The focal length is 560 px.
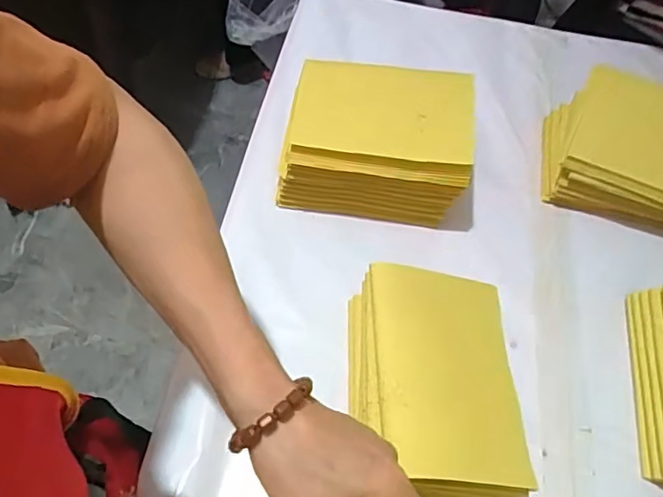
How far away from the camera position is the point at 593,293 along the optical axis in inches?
21.52

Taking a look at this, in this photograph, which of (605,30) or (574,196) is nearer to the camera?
(574,196)

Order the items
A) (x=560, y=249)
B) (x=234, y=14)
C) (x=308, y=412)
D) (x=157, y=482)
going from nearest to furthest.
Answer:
(x=308, y=412) → (x=157, y=482) → (x=560, y=249) → (x=234, y=14)

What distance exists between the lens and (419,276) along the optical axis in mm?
453

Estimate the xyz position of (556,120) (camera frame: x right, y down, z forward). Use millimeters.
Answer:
(248, -142, 640)

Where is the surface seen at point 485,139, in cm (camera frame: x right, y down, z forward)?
(17.5, -12.5, 65.4)

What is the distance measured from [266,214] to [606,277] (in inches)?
13.12

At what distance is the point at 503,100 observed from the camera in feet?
2.31

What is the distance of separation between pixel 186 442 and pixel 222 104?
1.62 m

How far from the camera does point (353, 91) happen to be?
0.52 meters

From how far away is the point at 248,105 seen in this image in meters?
1.87

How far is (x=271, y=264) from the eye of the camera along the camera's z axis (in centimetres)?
53.8

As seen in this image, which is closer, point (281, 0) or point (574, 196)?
point (574, 196)

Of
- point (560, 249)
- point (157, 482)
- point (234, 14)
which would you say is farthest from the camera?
point (234, 14)

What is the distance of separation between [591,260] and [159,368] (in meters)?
1.09

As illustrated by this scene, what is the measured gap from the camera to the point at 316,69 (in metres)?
0.53

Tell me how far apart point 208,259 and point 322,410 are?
98 millimetres

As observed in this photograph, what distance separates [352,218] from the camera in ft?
1.84

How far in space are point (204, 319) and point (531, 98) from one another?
55.6cm

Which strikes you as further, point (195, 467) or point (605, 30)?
point (605, 30)

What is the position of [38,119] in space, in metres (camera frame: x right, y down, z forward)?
(-0.133, -0.059, 0.247)

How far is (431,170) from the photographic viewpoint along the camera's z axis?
1.635ft

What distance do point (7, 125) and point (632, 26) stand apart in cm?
79.9
